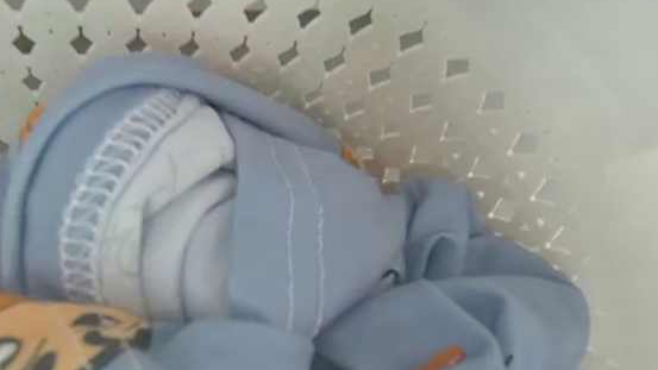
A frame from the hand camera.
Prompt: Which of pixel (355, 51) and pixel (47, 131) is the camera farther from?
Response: pixel (355, 51)

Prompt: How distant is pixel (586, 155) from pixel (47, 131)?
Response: 0.111m

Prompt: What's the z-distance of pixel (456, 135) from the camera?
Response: 0.159m

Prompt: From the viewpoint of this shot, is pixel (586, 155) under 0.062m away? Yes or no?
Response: no

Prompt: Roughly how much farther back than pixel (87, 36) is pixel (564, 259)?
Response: 0.023m

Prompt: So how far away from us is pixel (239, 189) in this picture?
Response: 0.096m

